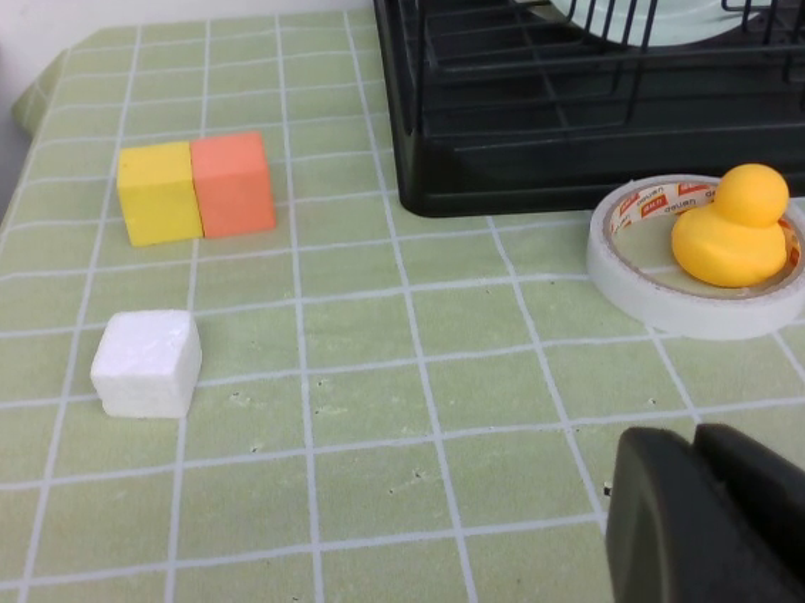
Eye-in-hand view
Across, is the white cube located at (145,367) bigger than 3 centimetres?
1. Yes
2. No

1

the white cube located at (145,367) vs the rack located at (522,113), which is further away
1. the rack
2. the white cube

1

